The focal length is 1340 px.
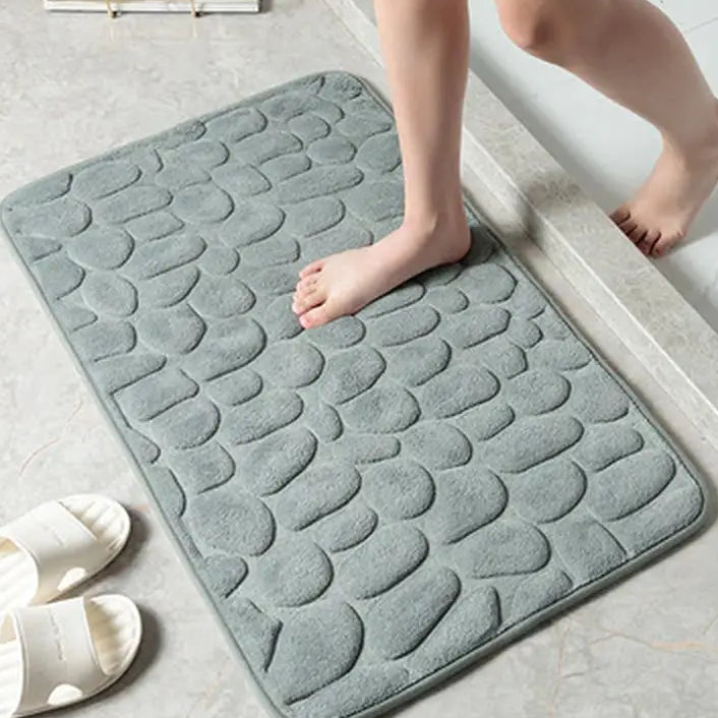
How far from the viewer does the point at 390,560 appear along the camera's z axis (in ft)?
3.98

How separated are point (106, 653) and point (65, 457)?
0.74 ft

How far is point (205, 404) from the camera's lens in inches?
52.4

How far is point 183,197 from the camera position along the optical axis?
1521 millimetres

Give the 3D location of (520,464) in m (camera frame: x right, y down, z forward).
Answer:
(0.15, 0.10, 1.27)

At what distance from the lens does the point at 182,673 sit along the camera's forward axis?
45.9 inches

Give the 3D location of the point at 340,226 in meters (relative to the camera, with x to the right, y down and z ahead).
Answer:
(-0.02, -0.15, 1.49)

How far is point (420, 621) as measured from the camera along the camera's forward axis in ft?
3.85

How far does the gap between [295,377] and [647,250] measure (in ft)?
1.34

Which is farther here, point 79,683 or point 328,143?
point 328,143

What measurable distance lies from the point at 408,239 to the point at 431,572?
0.36 metres

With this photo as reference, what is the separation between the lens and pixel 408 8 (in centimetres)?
120

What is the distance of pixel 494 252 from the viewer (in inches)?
57.2

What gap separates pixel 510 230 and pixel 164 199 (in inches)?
15.4

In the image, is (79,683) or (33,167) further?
(33,167)

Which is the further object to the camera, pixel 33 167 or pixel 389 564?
pixel 33 167

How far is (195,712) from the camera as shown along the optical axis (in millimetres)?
1145

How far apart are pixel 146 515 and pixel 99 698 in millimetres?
186

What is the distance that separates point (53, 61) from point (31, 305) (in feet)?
1.33

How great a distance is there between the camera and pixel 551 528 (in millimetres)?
1233

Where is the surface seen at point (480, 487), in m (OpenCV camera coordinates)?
(0.11, 0.12, 1.26)
